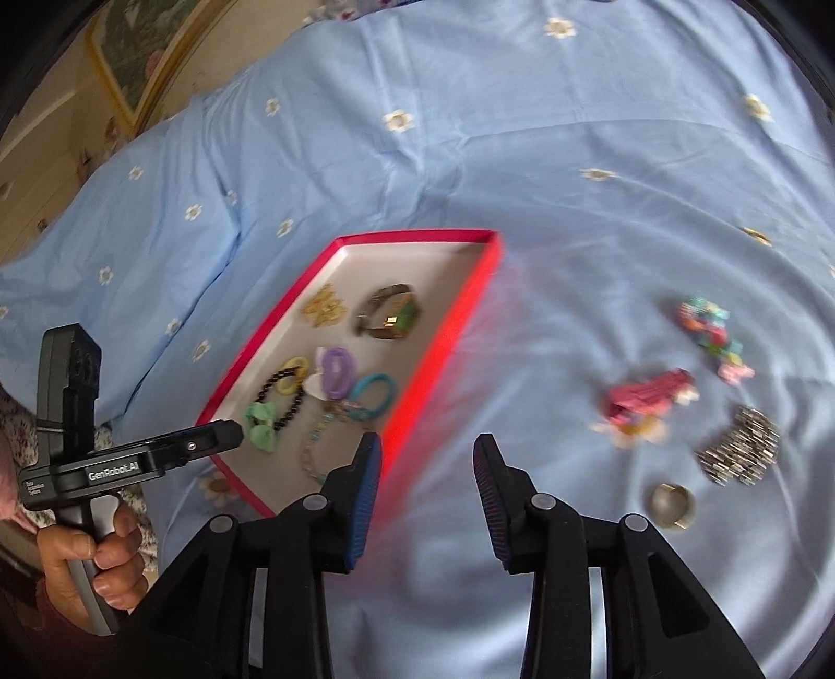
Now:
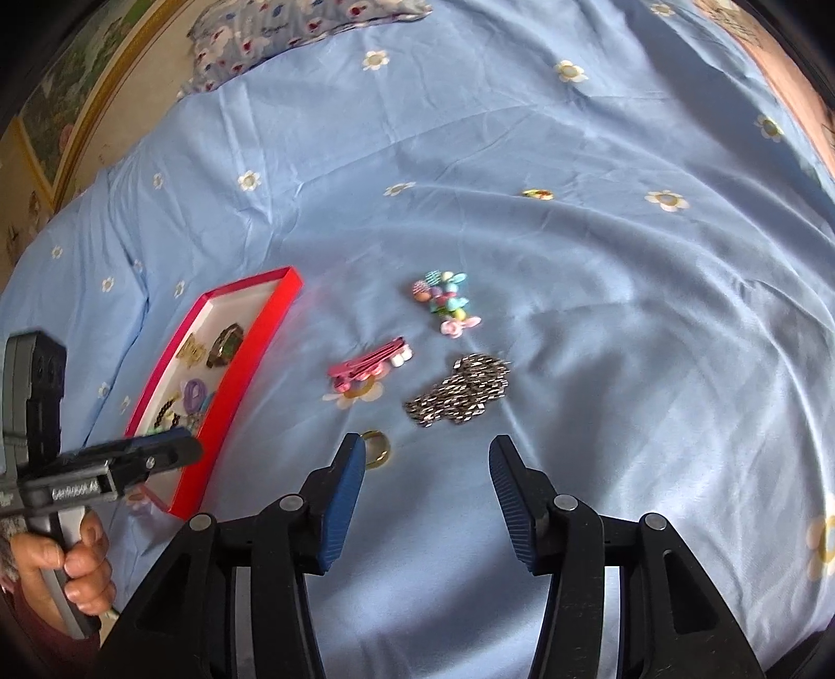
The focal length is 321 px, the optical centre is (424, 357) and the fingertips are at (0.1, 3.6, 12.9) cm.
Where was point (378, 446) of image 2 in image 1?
[678, 504]
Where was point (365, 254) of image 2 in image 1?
[596, 244]
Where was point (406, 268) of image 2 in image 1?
[657, 280]
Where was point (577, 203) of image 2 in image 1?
[788, 259]
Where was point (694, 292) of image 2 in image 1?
out of view
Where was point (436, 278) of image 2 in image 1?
[702, 306]
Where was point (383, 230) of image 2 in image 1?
[615, 221]
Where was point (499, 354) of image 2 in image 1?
[769, 416]
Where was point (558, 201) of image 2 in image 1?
[779, 252]
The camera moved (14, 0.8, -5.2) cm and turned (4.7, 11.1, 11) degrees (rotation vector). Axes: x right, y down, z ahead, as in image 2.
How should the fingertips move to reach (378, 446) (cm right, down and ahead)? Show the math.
Match in image 1: (678, 504)
Lens distortion: too large to triangulate
Depth by eye: about 17.4 cm
Right of the camera: about -2.6 cm
Down from the camera: about 5.0 cm
From the fingertips = (right, down, depth) - fingertips = (-2.6, 5.0, 17.4) - (0.1, 3.6, 12.9) = (-2.7, 1.4, 4.5) cm
Is that point where the fingertips would close? no
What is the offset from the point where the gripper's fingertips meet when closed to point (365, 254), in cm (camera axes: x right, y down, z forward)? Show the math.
Match in image 1: (596, 244)
Lens distortion: too large to triangulate
Depth by eye: about 32.0 cm
Right of the camera: about -6.2 cm
Down from the camera: about -10.8 cm
From the fingertips = (right, down, depth) - fingertips = (-6.2, -10.8, 32.0) - (0.1, 3.6, 12.9) = (-6.3, -14.4, 19.1) cm
Is that point where the fingertips would close? no
